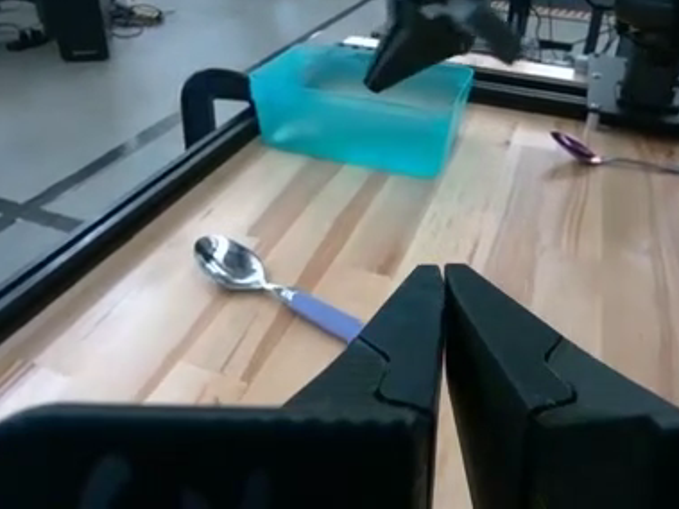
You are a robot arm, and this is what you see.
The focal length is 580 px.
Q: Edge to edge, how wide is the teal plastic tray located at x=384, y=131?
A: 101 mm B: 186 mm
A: B
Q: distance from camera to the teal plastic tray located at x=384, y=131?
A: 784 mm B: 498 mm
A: B
